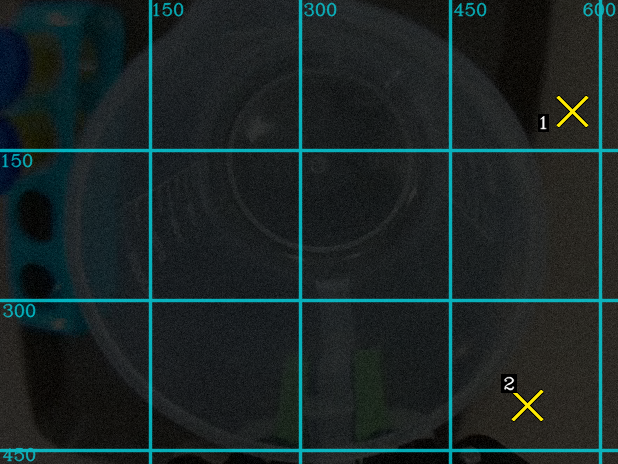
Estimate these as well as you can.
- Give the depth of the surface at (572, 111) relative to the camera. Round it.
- Depth: 11 inches.
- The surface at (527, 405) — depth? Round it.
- Estimated at 13 inches.
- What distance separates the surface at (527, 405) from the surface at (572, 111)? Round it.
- About 8 inches apart.
